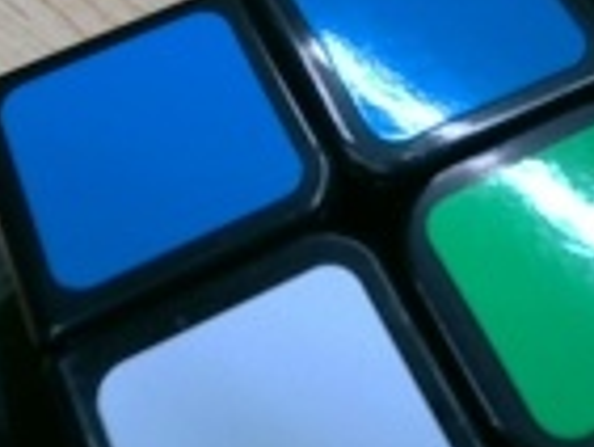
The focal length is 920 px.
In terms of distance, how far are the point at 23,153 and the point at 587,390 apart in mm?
32

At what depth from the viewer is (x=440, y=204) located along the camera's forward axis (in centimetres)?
4.7

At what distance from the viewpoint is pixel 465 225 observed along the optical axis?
47 millimetres

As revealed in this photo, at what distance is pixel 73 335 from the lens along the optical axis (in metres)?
0.05

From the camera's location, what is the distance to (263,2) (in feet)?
0.18

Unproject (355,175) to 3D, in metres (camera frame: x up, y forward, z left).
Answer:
(0.003, 0.049, -0.003)

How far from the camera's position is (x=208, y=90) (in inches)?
2.04

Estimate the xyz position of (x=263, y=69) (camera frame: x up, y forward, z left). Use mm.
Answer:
(9, 52, 2)

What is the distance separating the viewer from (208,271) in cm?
4.8

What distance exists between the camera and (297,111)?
0.167 ft

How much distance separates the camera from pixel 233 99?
0.05 meters

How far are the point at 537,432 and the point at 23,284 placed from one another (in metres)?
0.03

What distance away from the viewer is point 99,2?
0.13 meters

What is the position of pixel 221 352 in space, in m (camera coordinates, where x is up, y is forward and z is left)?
(-0.006, 0.046, 0.003)
